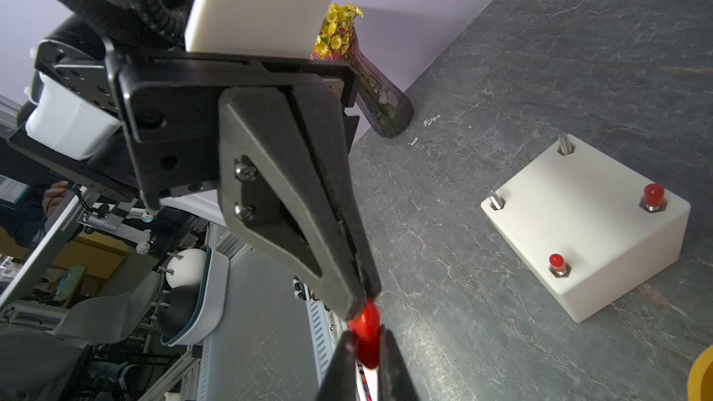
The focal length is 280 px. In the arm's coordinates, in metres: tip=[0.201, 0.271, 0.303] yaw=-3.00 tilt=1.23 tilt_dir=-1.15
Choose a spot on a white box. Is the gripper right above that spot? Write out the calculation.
White box: pixel (573, 212)
Spot straight below the gripper: (365, 348)
Error right in the image: about 0.086 m
Error up in the image: about 0.118 m
Image right, in the arm's axes = (cos(yaw), sin(yaw)) = (cos(-3.00), sin(-3.00)) = (-0.990, -0.141)
Image up, in the arm's axes = (-sin(yaw), cos(yaw)) = (0.141, -0.990)
Move = error right * image right + error up * image up = 0.086 * (-0.990, -0.141) + 0.118 * (0.141, -0.990) = (-0.069, -0.129) m
Goal = tip + move = (0.201, 0.271) + (-0.069, -0.129) = (0.132, 0.142) m
Length of the move = sqrt((-0.069)^2 + (-0.129)^2) = 0.146 m
Lined up (within 0.02 m)? 0.146 >= 0.02, so no
